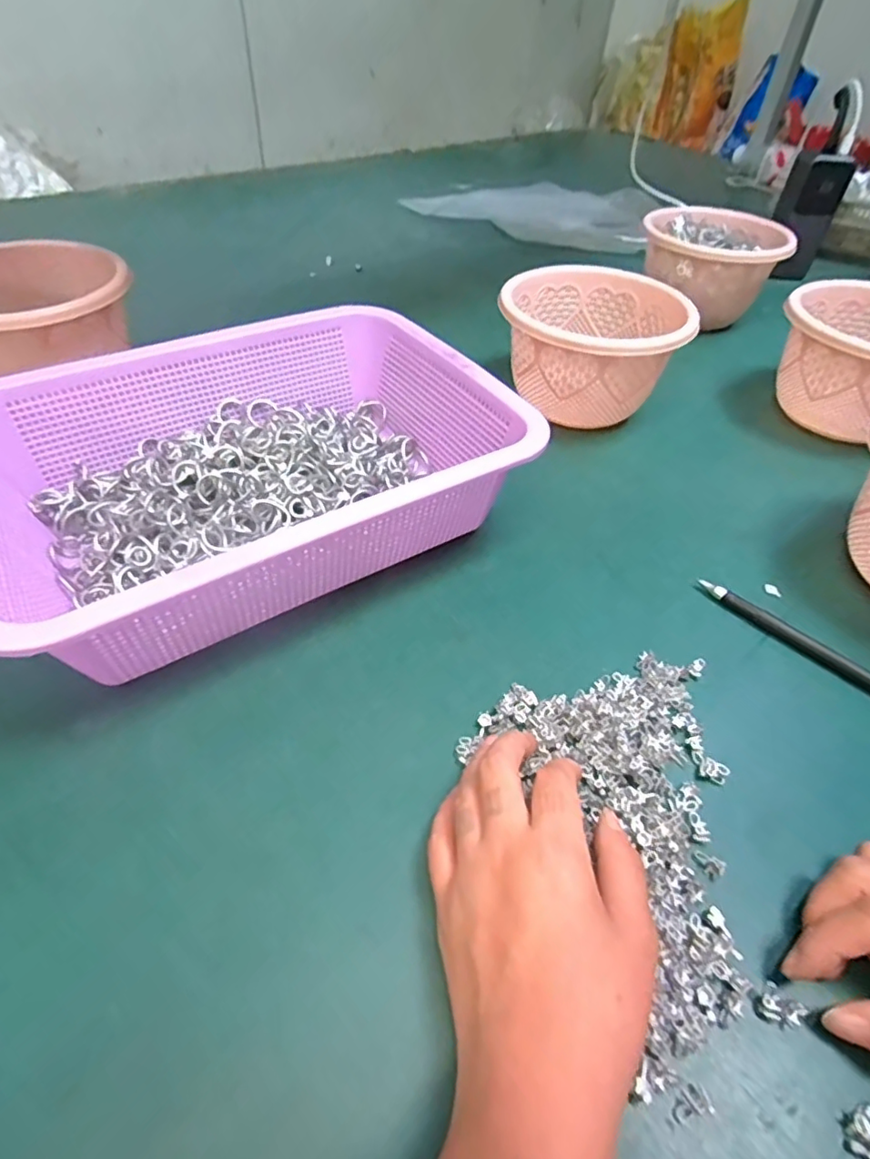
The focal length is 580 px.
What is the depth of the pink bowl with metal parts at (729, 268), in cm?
61.4
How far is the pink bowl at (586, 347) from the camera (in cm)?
47.1
